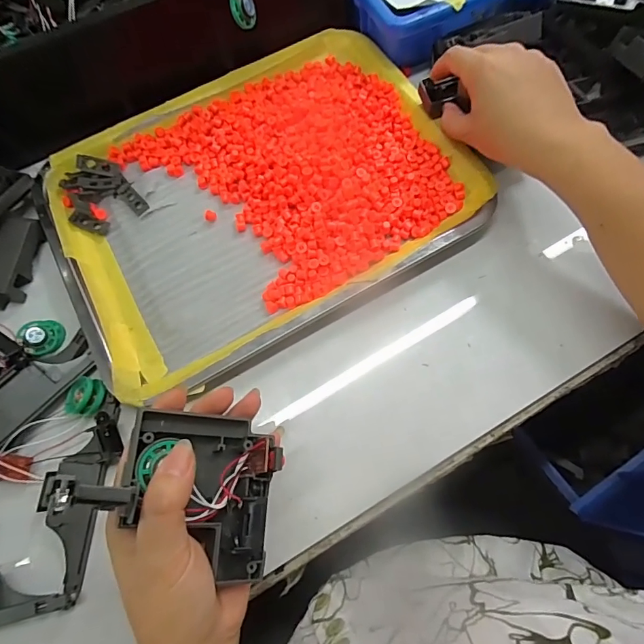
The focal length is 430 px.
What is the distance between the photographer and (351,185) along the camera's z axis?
358 mm

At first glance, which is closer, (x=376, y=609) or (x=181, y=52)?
(x=376, y=609)

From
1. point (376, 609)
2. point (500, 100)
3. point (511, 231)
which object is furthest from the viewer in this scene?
point (511, 231)

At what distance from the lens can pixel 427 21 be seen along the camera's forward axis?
378 millimetres

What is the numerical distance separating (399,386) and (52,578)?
0.28m

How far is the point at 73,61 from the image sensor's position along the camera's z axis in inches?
16.18

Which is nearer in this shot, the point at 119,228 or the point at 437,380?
the point at 437,380

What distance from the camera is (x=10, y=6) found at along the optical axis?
43.1 centimetres

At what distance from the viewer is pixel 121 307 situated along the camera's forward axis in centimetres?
35.8

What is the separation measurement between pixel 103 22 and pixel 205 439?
16.45 inches

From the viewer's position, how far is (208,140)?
0.40m

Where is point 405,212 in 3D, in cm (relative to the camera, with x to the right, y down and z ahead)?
(7.1, -9.2, 36.2)

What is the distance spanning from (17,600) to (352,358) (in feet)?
0.92

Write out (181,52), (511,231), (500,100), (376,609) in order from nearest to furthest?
(376,609), (500,100), (511,231), (181,52)

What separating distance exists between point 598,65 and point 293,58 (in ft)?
0.95

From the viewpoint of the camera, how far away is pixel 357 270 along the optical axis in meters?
0.35

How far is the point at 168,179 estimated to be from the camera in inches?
15.48

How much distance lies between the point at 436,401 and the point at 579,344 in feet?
0.41

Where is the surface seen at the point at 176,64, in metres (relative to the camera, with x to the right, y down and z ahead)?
(-0.155, -0.274, 0.454)

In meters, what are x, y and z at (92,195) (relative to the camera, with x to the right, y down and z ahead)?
(-0.207, -0.114, 0.384)

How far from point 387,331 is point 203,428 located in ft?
0.56
